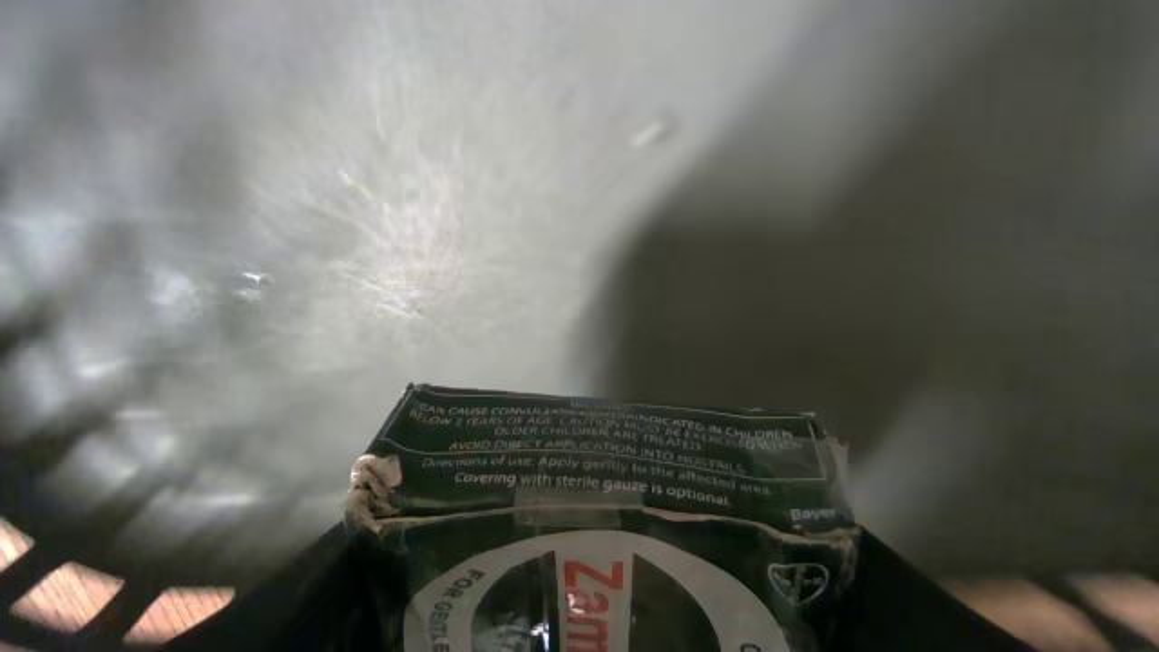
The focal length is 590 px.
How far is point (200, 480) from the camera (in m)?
0.165
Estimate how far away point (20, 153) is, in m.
0.133
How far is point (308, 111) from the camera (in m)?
0.127
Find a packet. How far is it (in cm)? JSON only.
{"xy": [573, 524], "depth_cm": 6.9}
